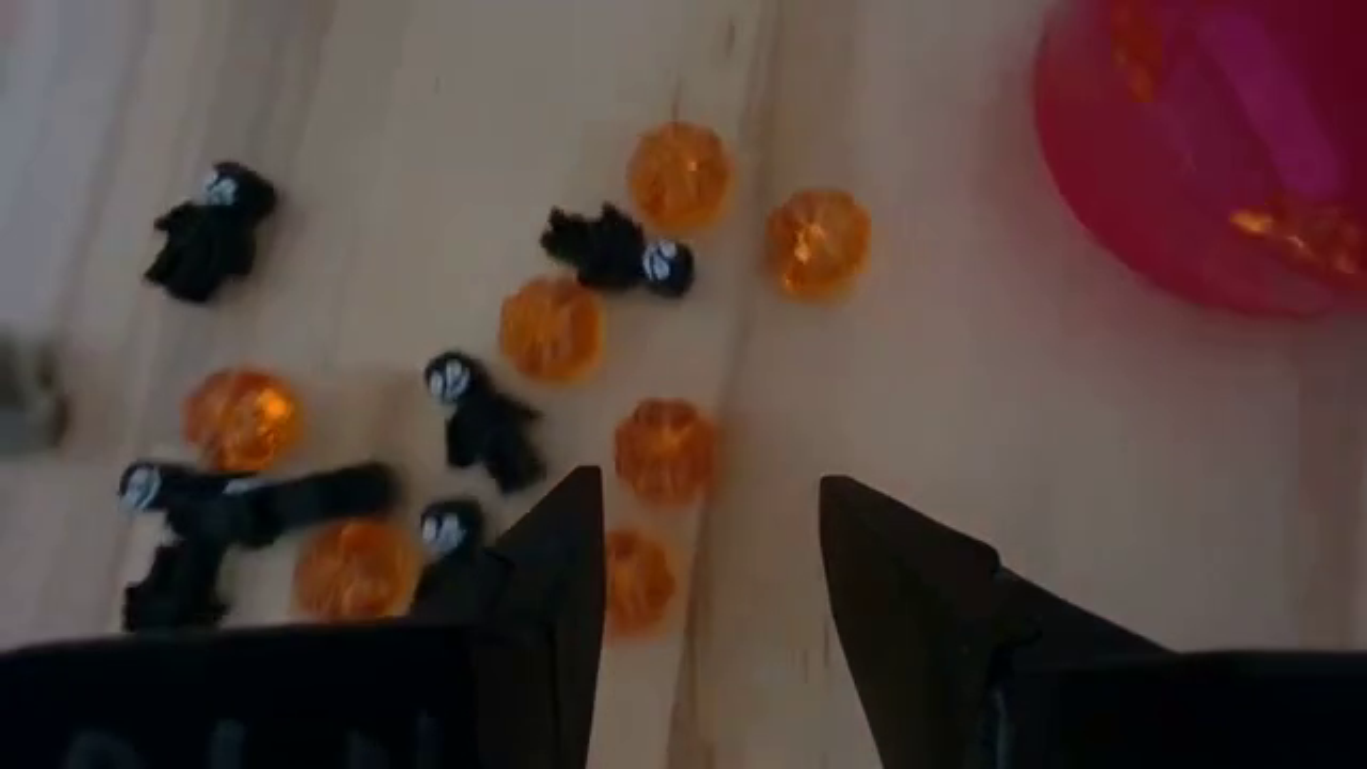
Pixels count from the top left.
**If the pink bowl near <1203, 105> gets towed away from the middle of the image, which side goes last, left or right?
A. right B. left**
B

**Taking x to grow rightward, would the offset dx = x_object - x_centre for the orange Halloween decoration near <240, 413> be positive or negative?
A. negative B. positive**
A

